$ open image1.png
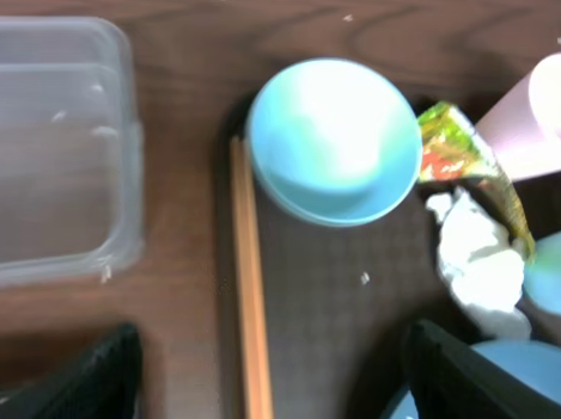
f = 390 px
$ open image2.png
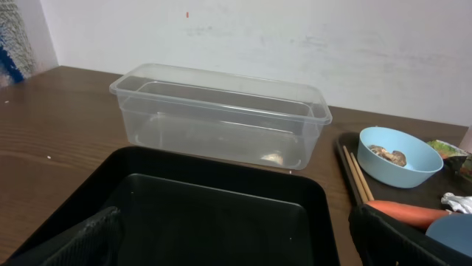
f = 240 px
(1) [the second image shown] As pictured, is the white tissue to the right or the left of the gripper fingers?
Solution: right
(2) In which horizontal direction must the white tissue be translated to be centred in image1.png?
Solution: left
